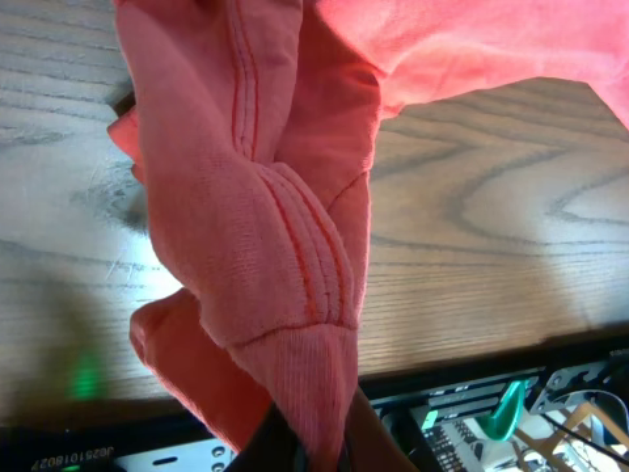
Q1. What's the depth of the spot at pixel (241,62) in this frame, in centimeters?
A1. Maybe 16.7 centimeters.

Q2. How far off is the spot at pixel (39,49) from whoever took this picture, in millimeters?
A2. The depth is 169 millimeters.

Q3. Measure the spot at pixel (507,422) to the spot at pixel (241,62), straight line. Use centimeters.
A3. ~40.3 centimeters

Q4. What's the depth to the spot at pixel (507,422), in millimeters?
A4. The depth is 403 millimeters.

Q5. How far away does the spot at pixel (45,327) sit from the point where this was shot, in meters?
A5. That's 0.236 meters.

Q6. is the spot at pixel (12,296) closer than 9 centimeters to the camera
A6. No.

